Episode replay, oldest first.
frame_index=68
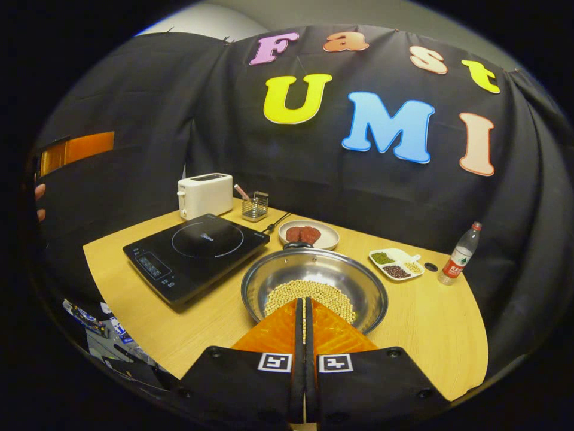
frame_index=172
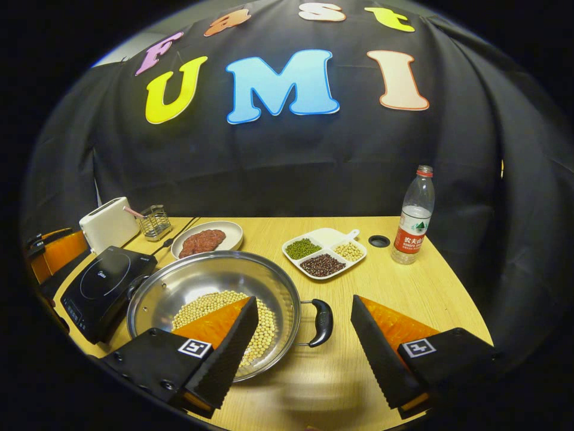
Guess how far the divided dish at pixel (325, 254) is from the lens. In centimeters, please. 40.8 centimetres
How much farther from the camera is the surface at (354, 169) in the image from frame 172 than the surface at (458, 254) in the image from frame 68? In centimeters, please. 18.8 centimetres
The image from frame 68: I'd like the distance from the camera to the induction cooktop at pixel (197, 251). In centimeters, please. 40.2 centimetres
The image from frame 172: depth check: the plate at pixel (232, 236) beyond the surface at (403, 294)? yes
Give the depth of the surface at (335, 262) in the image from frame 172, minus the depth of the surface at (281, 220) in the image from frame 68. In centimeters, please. -40.3 centimetres
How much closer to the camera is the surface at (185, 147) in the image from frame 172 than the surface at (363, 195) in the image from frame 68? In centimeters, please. 11.7 centimetres
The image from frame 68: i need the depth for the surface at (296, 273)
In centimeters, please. 41.7 centimetres
